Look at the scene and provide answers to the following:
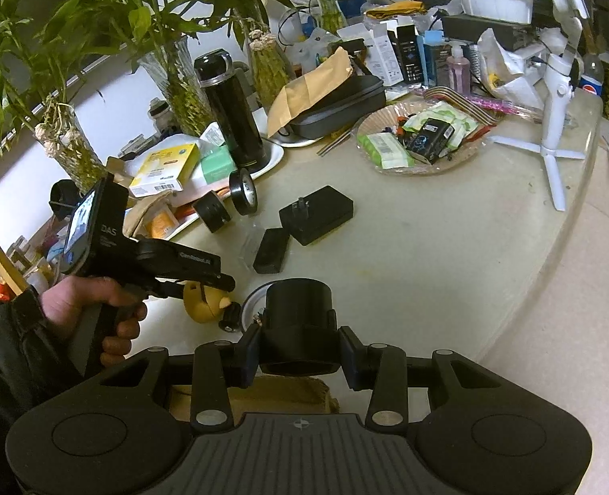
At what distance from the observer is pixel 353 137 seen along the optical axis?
1.805 ft

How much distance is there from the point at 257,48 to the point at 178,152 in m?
0.247

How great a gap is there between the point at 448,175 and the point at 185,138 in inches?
19.04

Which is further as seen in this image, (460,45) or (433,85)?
(433,85)

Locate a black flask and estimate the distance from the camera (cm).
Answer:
(234, 111), 46.5 cm

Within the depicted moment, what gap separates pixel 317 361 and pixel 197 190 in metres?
0.458

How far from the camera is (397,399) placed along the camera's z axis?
6.3cm

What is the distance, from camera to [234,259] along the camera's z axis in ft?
1.355

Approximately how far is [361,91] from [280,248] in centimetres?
35.0

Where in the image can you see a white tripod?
[554,119]

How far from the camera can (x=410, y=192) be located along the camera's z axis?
40.8cm

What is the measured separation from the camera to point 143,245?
0.757ft

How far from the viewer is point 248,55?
60.7 centimetres

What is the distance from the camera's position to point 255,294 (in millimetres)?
351

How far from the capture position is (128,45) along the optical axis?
1.329 feet

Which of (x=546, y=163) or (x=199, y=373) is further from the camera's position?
(x=546, y=163)

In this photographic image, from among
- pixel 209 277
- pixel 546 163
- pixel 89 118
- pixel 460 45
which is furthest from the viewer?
pixel 89 118

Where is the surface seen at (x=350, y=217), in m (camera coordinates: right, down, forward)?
(0.062, -0.041, 0.401)

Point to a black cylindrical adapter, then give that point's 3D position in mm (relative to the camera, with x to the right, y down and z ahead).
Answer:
[298,311], at (-2, 26, 123)

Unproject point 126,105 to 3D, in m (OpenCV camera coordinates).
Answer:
(-0.632, -0.513, 0.843)
